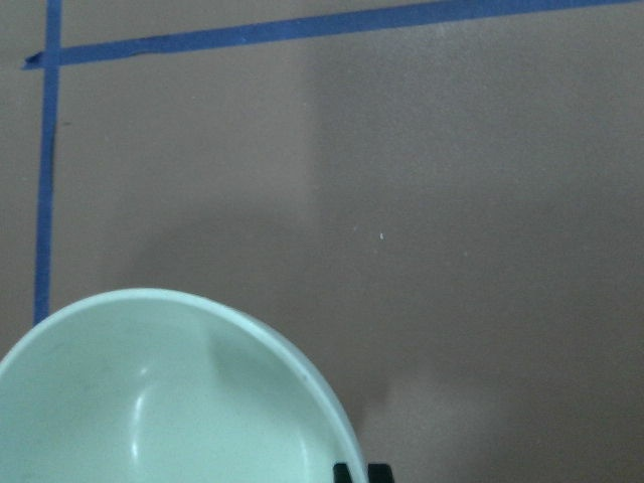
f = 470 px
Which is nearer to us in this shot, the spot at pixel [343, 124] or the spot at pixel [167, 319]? spot at pixel [167, 319]
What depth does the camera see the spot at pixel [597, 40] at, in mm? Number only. 198
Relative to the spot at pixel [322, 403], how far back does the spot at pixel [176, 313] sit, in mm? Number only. 27
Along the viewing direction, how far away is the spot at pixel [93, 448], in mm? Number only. 189
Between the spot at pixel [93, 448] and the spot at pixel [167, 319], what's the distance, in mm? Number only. 65
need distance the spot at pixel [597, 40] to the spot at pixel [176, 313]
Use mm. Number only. 208
